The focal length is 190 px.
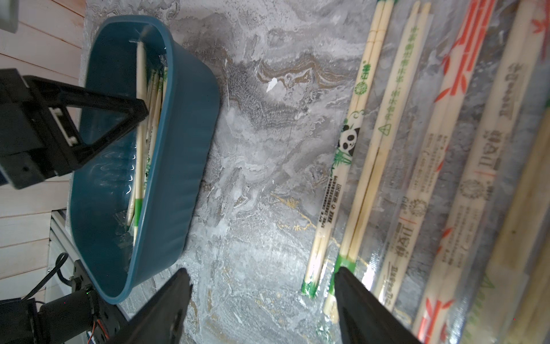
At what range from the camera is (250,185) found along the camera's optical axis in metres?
0.179

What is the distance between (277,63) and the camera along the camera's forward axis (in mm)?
166

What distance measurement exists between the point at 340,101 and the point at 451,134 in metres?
0.064

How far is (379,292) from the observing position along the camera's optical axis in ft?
0.400

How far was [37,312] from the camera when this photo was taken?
274 mm

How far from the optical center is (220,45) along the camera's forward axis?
0.201 meters

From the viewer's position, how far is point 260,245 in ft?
0.568

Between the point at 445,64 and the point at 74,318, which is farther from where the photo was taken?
the point at 74,318

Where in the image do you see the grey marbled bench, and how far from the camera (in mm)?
(253, 149), 178 mm

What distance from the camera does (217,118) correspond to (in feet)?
0.660

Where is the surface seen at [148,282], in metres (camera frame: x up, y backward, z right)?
(-0.146, -0.266, -0.160)

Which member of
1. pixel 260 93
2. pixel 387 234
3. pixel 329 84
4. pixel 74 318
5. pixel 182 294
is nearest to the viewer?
pixel 182 294

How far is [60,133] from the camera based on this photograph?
0.409 feet

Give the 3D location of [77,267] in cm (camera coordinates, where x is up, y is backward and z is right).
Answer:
(-17.9, -37.4, -36.5)

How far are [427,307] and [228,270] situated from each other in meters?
0.155

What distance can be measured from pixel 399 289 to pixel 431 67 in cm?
12.7

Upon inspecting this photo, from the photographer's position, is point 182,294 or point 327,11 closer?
point 182,294

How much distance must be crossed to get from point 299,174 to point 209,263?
0.445 feet
